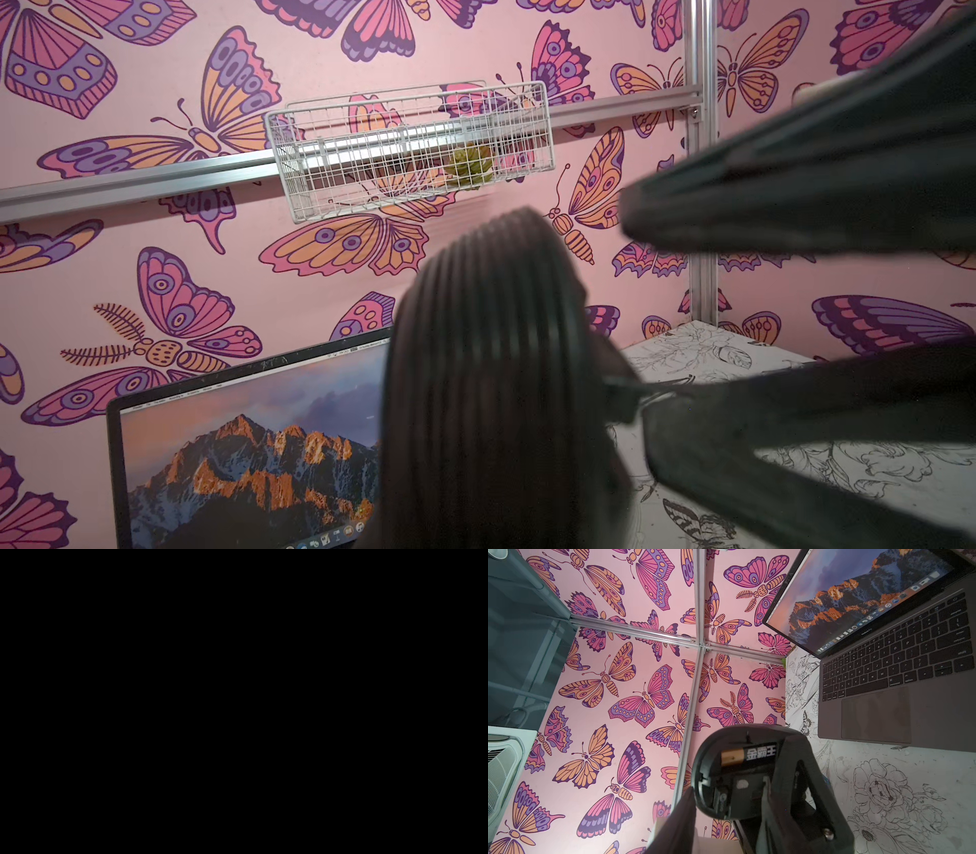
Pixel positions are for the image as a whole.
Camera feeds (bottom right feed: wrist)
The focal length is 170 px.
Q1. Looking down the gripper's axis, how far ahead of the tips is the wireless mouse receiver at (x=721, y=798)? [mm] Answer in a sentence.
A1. Counting only the direction the gripper points, the wireless mouse receiver at (x=721, y=798) is ahead of the jaw tips by 6 millimeters.

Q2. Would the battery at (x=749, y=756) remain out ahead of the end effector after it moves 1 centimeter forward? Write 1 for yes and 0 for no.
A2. 1

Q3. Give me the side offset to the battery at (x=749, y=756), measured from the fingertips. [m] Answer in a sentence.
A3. Relative to the jaws, the side-to-side position of the battery at (x=749, y=756) is 0.014 meters to the right.

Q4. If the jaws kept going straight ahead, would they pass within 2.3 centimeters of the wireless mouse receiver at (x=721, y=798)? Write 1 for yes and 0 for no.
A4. 1

